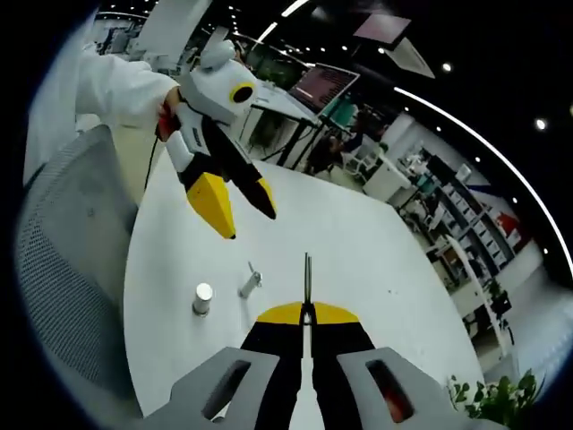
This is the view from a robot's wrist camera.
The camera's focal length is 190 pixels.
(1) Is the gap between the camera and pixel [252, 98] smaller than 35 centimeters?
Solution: Yes.
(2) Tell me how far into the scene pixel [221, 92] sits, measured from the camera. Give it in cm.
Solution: The camera is 13.8 centimeters from pixel [221, 92].
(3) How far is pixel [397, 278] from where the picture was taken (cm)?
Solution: Somewhere near 54.0 centimeters.
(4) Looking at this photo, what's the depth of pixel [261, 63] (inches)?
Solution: Close to 132.0 inches.
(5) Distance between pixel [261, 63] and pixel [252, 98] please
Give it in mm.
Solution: It comes to 4885 millimeters.
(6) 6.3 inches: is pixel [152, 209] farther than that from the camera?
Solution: Yes.
